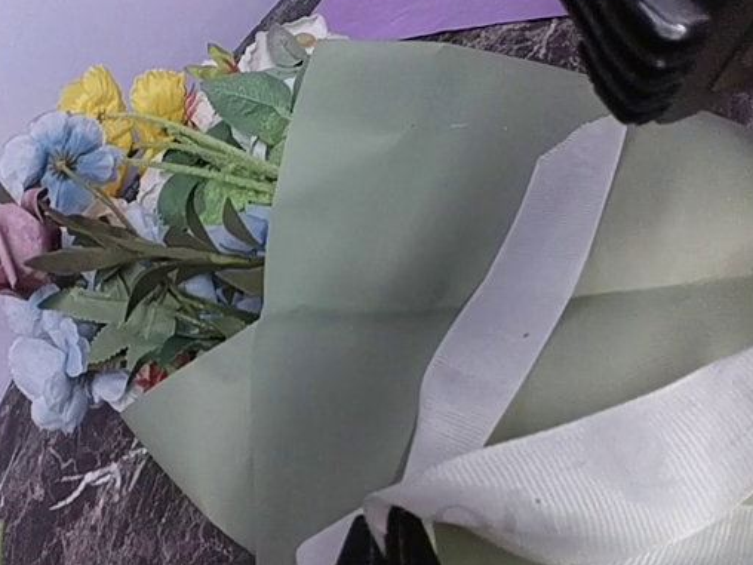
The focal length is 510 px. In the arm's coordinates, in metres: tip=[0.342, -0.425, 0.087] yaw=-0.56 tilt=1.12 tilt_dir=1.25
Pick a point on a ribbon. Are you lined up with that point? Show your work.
Ribbon: pixel (504, 335)
Where the gripper would land if lowered straight down: (487, 550)
Gap right in the picture ≈ 0.020 m
Gap up in the picture ≈ 0.063 m
Picture right, in the arm's axes = (cos(yaw), sin(yaw)) = (cos(-0.56), sin(-0.56)) = (0.847, -0.531)
Picture up, in the arm's axes = (-sin(yaw), cos(yaw)) = (0.531, 0.847)
Move = gap right × picture right + gap up × picture up = 0.020 × (0.847, -0.531) + 0.063 × (0.531, 0.847) = (0.050, 0.043) m
New position = tip + move = (0.342, -0.425) + (0.050, 0.043) = (0.392, -0.382) m
Distance to move = √(0.050² + 0.043²) = 0.066 m
Lined up (within 0.02 m)? 0.066 ≥ 0.02, so no
